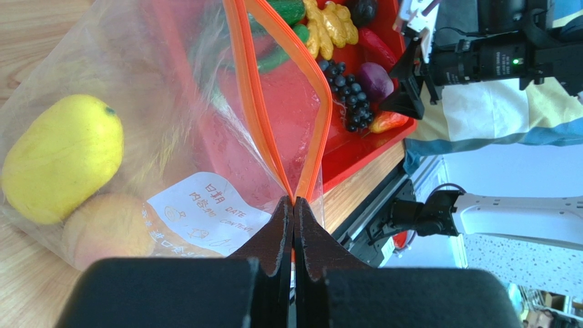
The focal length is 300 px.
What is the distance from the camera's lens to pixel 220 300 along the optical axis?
0.03 metres

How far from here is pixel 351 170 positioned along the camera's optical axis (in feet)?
1.45

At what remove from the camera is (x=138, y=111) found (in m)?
0.30

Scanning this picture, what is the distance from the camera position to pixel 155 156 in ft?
0.97

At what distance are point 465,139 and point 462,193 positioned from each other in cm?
12.2

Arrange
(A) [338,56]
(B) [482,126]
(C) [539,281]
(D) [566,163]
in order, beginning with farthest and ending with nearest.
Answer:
(C) [539,281] > (D) [566,163] > (B) [482,126] > (A) [338,56]

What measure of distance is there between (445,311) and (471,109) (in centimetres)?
64.5

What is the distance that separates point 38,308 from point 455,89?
67.8cm

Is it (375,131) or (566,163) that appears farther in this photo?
(566,163)

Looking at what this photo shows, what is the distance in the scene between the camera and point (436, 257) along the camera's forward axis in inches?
33.15

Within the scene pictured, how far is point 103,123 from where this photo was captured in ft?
0.75

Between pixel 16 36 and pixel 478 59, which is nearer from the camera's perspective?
pixel 16 36

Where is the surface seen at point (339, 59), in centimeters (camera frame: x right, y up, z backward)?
(7.7, 19.1, -52.5)

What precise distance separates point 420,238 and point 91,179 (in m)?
0.74

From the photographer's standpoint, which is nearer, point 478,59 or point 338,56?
point 478,59

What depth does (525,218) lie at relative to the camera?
0.46 metres

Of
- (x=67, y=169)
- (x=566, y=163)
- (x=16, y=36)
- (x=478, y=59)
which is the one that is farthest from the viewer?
(x=566, y=163)

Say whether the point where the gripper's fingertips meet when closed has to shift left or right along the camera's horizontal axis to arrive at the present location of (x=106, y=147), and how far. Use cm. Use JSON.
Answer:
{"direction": "left", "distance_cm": 14.7}

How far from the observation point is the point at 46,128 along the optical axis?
0.694 feet

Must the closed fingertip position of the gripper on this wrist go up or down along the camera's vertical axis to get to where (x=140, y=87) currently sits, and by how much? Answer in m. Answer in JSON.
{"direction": "up", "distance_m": 0.100}

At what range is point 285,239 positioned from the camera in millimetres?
91

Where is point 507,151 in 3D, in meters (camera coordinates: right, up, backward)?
(0.522, 0.038, -0.721)

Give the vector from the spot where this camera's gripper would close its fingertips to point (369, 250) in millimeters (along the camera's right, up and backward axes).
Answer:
(154, -155, -462)

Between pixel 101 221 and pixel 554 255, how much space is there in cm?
277.5

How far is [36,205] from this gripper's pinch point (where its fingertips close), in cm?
21.1

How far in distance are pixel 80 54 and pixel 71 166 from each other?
127 millimetres

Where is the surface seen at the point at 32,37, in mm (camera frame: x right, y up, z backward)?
(-230, 114, -257)
